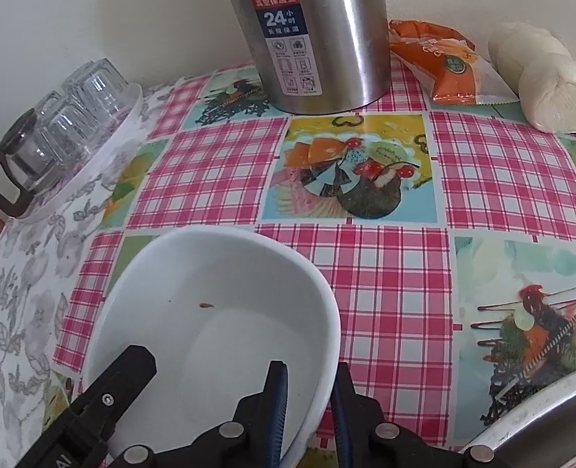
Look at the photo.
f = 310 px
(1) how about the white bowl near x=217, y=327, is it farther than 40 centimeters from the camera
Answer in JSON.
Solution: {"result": false}
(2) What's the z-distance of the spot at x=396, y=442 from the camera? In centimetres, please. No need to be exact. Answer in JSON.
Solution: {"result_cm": 6}
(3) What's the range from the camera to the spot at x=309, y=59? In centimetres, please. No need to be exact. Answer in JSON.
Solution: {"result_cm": 22}
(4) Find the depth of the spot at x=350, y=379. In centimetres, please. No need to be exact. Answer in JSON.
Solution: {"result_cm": 9}
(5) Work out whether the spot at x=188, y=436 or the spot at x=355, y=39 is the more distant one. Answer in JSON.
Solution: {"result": "spot at x=355, y=39"}
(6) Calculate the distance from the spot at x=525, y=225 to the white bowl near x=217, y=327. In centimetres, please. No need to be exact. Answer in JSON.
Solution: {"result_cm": 20}
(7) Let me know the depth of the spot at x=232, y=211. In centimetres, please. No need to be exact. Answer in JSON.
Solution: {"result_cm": 22}
